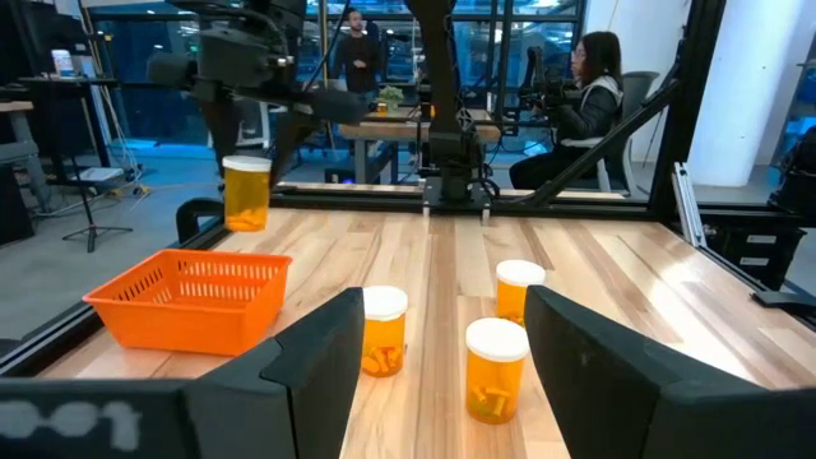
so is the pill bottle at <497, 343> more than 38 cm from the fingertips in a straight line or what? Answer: No
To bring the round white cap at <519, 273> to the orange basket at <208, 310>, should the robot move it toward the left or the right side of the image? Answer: left
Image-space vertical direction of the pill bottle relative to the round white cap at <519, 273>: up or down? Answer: down
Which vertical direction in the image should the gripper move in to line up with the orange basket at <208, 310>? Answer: down
